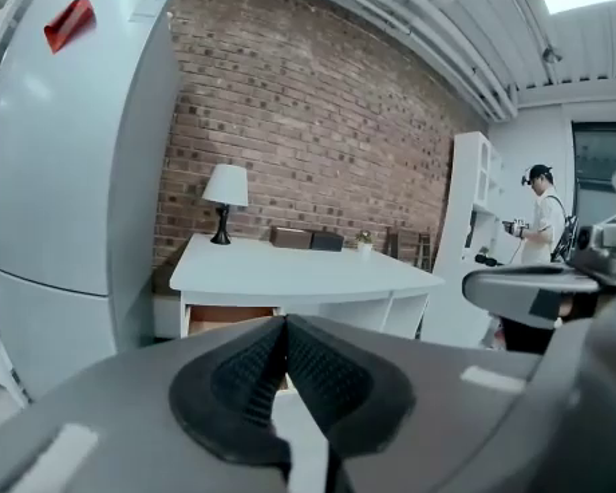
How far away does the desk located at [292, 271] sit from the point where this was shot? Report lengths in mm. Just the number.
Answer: 773
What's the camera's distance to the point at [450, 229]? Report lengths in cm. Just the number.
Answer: 177.7
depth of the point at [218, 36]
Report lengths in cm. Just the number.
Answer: 70.1
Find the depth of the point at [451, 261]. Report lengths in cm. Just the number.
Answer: 176.8
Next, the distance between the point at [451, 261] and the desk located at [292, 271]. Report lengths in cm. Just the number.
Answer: 175.2
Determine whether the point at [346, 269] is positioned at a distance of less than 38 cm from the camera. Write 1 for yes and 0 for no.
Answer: 0
